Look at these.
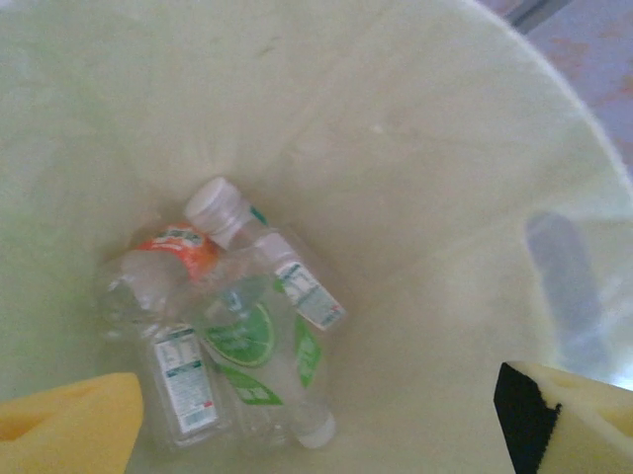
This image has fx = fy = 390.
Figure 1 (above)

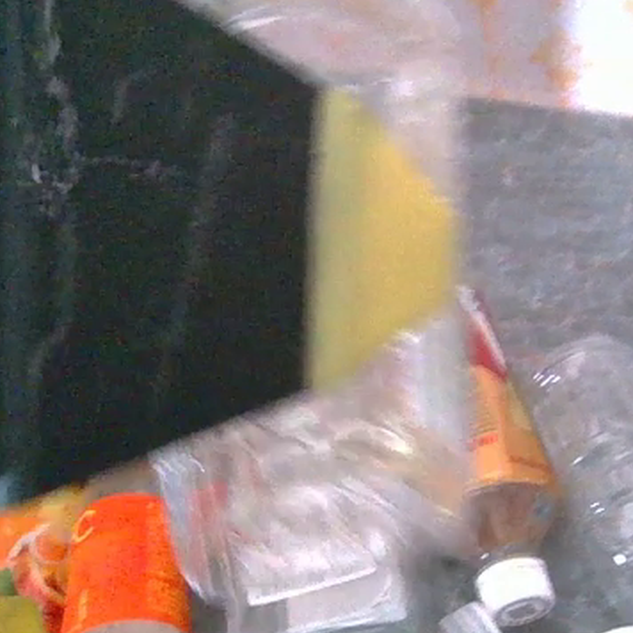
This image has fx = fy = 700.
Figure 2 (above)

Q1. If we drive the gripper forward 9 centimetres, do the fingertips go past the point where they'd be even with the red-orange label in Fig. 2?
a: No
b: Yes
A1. a

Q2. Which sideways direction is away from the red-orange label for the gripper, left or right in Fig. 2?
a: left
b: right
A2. b

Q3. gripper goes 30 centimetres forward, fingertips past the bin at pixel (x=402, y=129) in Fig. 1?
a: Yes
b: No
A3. a

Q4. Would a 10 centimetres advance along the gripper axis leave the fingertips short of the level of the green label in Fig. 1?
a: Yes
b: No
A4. a

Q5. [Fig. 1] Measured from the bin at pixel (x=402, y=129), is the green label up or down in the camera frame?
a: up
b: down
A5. b

